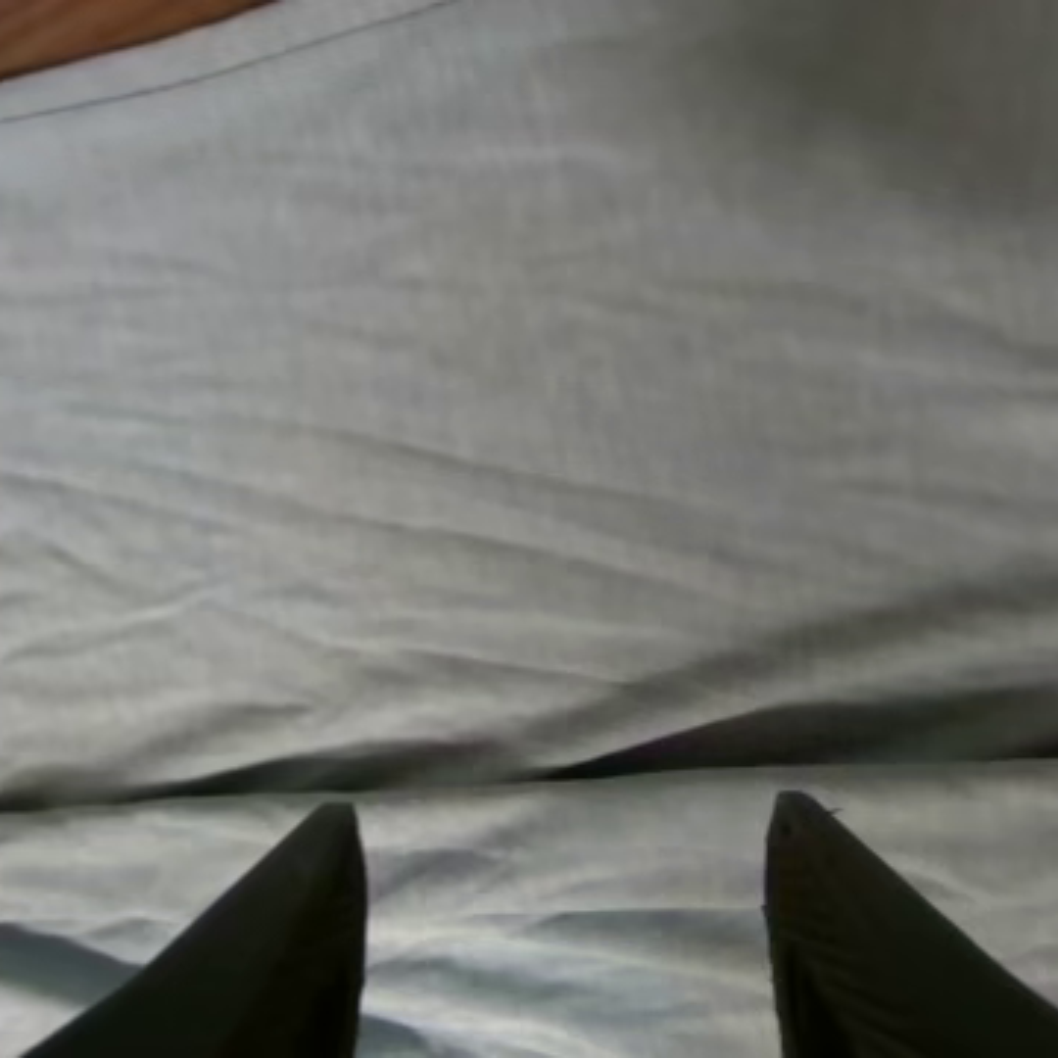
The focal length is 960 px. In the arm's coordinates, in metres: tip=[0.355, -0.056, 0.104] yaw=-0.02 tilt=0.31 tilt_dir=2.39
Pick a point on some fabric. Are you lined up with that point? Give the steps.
Fabric: at (421, 401)
Going straight down, the gripper lands at: (686, 571)
Gap right in the picture: about -0.059 m
Gap up in the picture: about 0.035 m
Picture right, in the arm's axes = (cos(yaw), sin(yaw)) = (cos(-0.02), sin(-0.02)) = (1.000, -0.020)
Picture up, in the arm's axes = (-sin(yaw), cos(yaw)) = (0.020, 1.000)
Move = gap right * picture right + gap up * picture up = -0.059 * (1.000, -0.020) + 0.035 * (0.020, 1.000) = (-0.058, 0.036) m
Target = tip + move = (0.355, -0.056) + (-0.058, 0.036) = (0.297, -0.020) m
Distance to move = sqrt((-0.058)^2 + 0.036^2) = 0.068 m
Lined up (within 0.02 m)? 0.068 >= 0.02, so no
